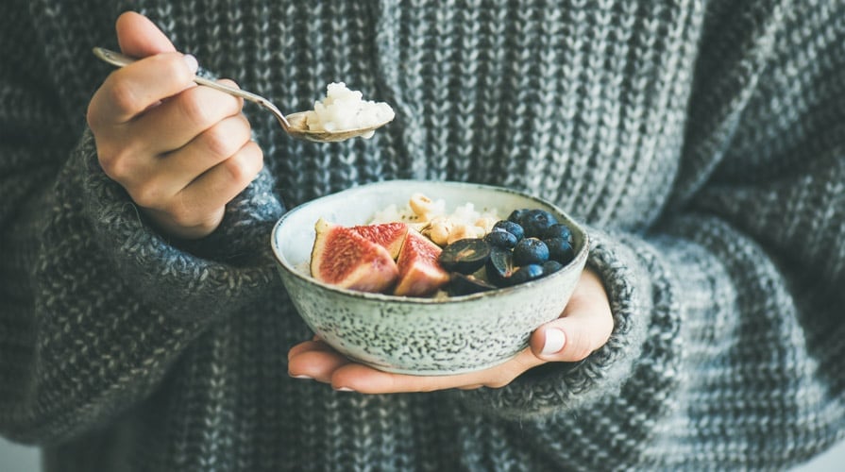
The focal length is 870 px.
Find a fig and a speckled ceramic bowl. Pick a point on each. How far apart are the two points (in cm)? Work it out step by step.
Fig: pixel (350, 260), depth ≈ 39.9 cm
Speckled ceramic bowl: pixel (413, 316), depth ≈ 36.8 cm
Gap across the image ≈ 3.7 cm
Depth gap = 39.9 − 36.8 = 3.1 cm
Straight-line distance = √(gap across the image² + depth gap²) = √(3.7² + 3.1²) = 4.8 cm
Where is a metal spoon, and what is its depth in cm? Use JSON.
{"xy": [286, 121], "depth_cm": 43.1}
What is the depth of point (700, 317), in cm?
55.9
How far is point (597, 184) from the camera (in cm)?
57.0
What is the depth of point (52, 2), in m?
0.519
